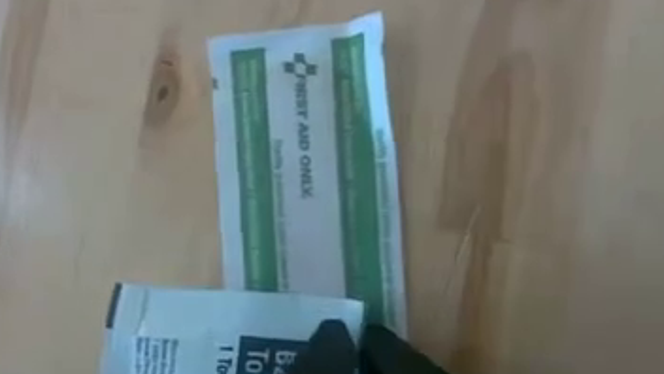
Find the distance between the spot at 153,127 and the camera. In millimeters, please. Depth: 99 millimeters.
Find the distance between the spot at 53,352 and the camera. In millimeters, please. Depth: 101 millimeters.
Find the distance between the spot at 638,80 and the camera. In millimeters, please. Depth: 79 millimeters.
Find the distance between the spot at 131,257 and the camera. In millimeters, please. Depth: 98 millimeters.
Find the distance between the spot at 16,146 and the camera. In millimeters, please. Depth: 107 millimeters.
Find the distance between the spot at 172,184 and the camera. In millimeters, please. Depth: 97 millimeters.
